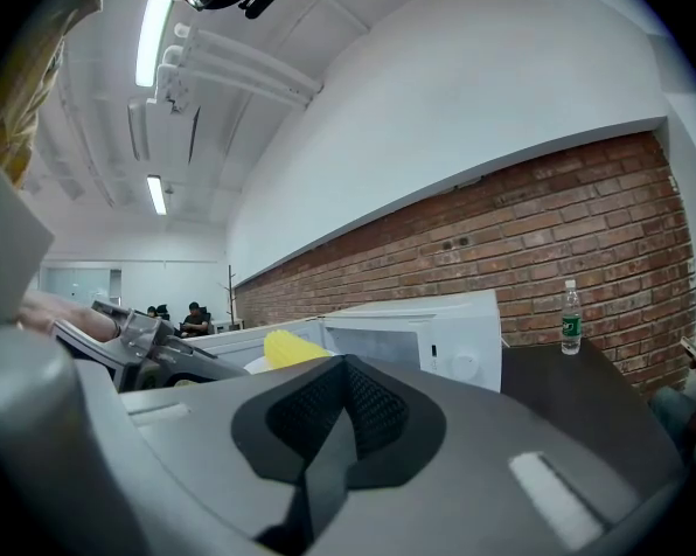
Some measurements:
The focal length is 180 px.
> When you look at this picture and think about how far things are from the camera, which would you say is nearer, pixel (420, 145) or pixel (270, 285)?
Pixel (420, 145)
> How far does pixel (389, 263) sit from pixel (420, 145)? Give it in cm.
57.2 centimeters
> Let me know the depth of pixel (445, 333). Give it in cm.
24.7 centimeters
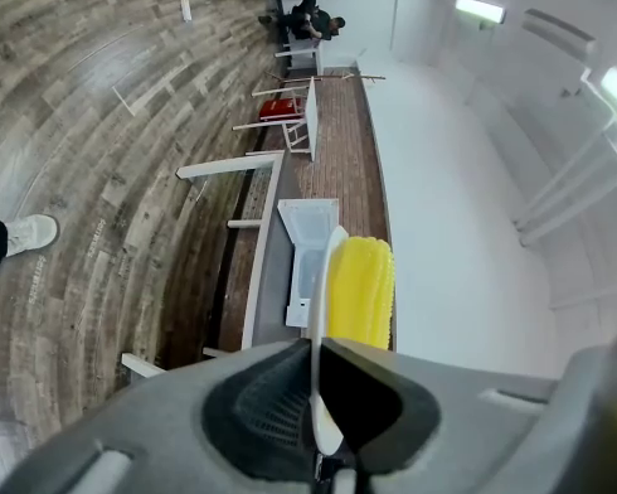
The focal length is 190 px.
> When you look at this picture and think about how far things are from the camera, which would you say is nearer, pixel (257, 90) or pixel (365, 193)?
Pixel (365, 193)
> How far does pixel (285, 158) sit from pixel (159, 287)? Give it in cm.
103.3 centimeters
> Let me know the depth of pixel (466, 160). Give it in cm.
158.9 centimeters
